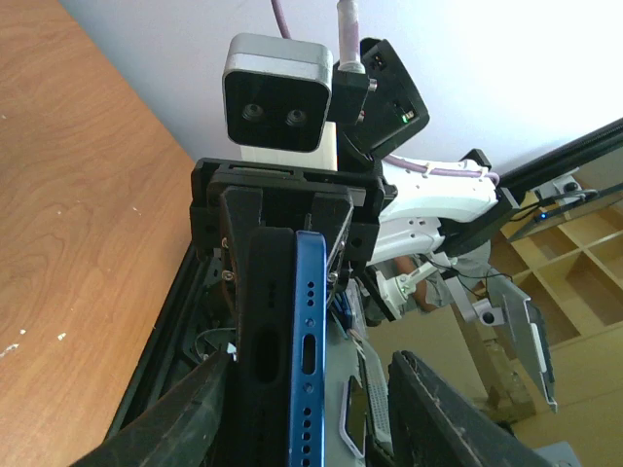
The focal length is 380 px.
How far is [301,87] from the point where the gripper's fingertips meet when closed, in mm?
103

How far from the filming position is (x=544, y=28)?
61.2 centimetres

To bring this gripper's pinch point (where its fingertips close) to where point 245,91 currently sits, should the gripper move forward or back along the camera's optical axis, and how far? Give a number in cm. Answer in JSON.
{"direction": "forward", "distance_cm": 5.1}

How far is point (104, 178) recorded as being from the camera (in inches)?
18.56

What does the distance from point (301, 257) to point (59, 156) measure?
0.44 m

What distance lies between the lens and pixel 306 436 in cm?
7.8

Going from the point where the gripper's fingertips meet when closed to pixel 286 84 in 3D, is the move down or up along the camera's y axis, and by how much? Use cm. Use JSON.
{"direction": "up", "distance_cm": 9.1}

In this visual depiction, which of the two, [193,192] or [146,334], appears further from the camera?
[146,334]

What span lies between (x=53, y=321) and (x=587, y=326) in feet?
13.52

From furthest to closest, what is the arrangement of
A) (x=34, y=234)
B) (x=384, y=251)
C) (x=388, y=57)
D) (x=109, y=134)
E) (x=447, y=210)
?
(x=109, y=134)
(x=384, y=251)
(x=447, y=210)
(x=34, y=234)
(x=388, y=57)

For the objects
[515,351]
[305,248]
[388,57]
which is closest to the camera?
[305,248]

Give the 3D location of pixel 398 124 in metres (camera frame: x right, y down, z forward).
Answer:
(0.059, -0.072, 0.248)

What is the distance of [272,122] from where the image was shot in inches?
6.34

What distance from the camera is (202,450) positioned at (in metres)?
0.07

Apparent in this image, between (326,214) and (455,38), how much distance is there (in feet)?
1.96

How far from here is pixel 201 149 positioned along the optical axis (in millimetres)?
723

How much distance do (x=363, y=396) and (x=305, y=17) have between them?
750 millimetres

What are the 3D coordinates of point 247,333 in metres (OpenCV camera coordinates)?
(-0.014, 0.022, 0.085)

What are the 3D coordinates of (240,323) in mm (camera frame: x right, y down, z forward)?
(-15, 20, 87)

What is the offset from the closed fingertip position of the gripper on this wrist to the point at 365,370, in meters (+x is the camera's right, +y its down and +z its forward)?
(0.149, 0.321, 0.903)

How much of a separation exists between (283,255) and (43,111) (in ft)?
1.55

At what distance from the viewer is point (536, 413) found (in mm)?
2954

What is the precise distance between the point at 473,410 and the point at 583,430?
362.3 centimetres

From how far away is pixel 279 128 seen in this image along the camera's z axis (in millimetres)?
165

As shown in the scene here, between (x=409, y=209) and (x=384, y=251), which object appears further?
(x=384, y=251)

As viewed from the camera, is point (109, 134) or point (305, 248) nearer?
point (305, 248)

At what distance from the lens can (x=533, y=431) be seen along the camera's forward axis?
287.3cm
